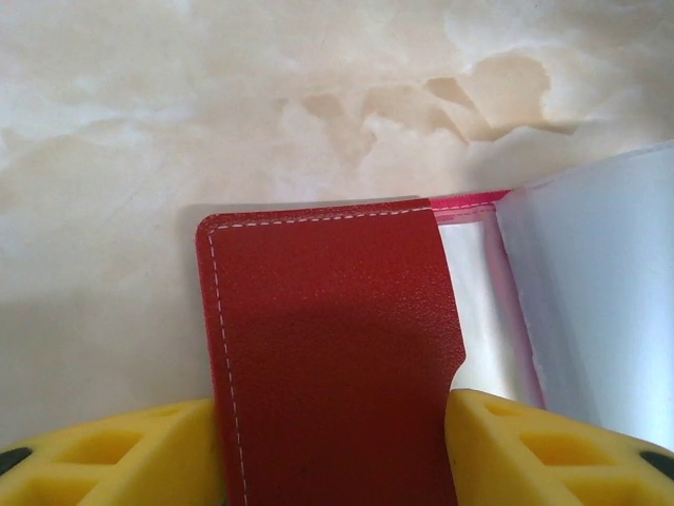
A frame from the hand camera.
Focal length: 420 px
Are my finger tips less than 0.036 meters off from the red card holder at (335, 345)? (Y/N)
Y

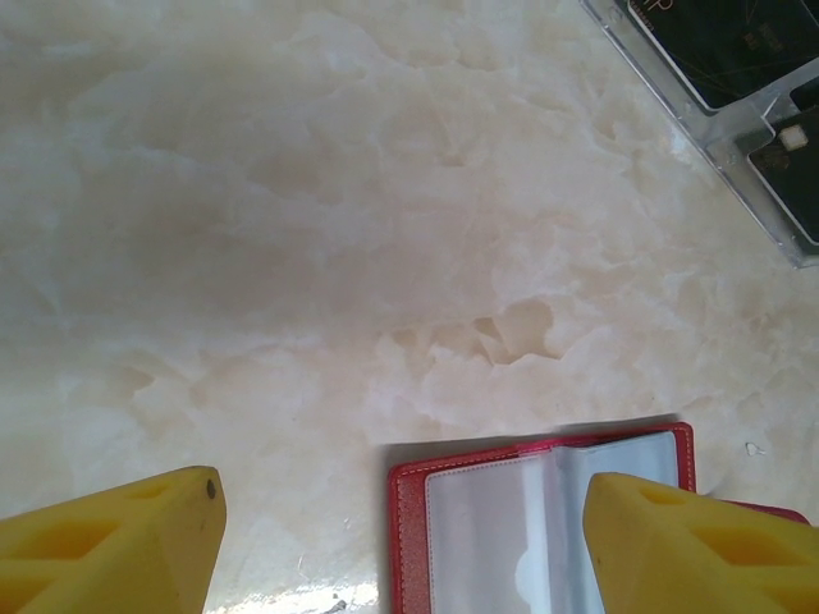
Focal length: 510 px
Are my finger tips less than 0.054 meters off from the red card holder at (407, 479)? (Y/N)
N

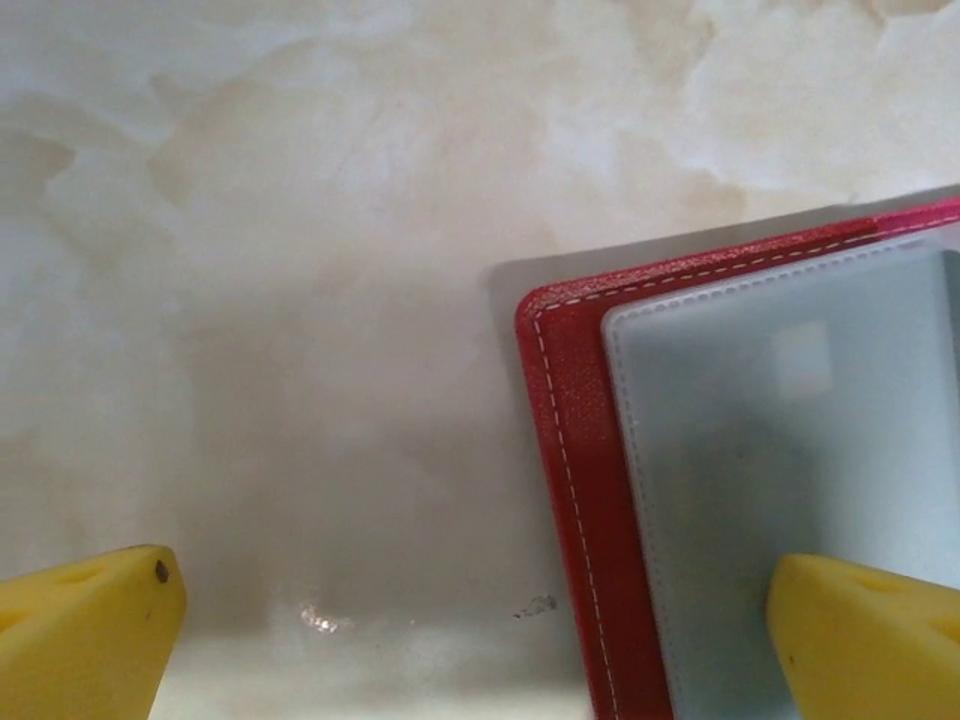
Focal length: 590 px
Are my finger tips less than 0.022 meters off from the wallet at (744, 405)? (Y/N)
N

